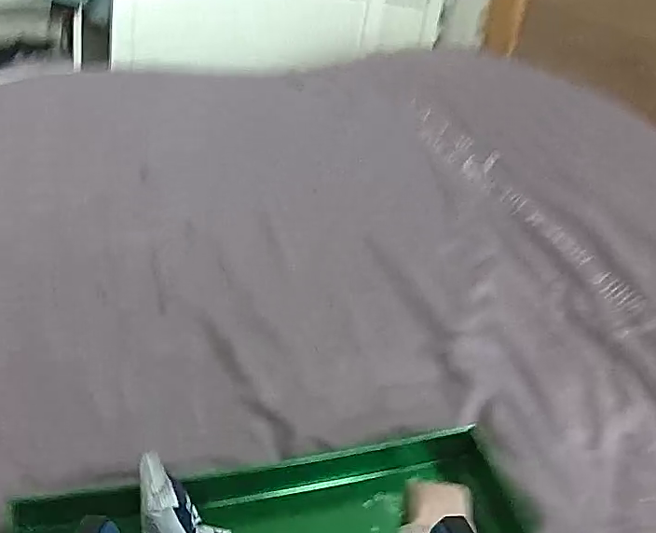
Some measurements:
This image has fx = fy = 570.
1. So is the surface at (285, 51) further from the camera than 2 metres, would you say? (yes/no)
No
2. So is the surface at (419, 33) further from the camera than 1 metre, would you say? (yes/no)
Yes
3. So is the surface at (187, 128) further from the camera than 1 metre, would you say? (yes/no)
No
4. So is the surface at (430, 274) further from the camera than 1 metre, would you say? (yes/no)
No
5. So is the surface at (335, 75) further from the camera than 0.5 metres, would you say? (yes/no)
Yes
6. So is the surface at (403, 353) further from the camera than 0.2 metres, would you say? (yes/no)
Yes
